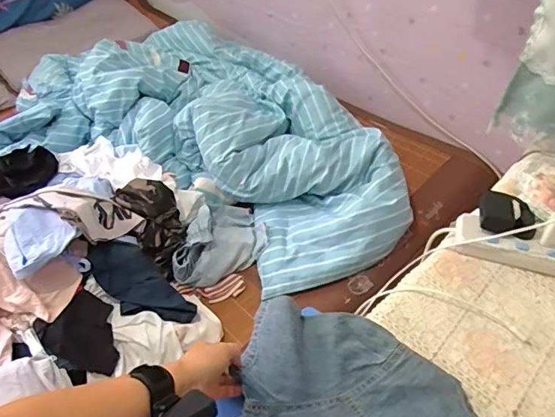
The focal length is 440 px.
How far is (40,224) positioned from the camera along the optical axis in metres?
0.943

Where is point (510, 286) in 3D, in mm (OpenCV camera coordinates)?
(353, 118, 723)

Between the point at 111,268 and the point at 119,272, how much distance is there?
0.023 meters

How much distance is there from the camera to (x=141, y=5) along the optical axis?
229.6 centimetres

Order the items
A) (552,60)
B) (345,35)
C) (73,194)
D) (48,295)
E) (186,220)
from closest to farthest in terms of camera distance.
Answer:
(552,60) < (48,295) < (73,194) < (186,220) < (345,35)

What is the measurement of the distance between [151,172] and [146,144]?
3.23 inches

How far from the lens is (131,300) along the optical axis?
0.967 meters

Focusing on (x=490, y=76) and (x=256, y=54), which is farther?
(x=256, y=54)

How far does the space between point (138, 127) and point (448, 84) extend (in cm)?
91.0

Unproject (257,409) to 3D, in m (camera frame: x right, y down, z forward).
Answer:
(-0.026, 0.243, 0.547)

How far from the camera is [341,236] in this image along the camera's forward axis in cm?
110.5

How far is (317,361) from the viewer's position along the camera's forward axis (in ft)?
1.980

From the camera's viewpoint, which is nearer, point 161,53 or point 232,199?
point 232,199

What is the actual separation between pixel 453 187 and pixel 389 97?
37.4 cm

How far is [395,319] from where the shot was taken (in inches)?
27.00

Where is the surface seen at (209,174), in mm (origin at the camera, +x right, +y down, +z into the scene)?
(-195, -98, 1236)

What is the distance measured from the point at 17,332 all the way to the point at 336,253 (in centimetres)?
75.8

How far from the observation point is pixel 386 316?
2.266 feet

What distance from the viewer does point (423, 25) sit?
4.203ft

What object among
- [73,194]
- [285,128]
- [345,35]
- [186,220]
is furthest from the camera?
[345,35]

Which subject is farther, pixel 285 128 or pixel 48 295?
pixel 285 128

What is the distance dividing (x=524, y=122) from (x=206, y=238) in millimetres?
712

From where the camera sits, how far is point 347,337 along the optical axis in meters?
0.625
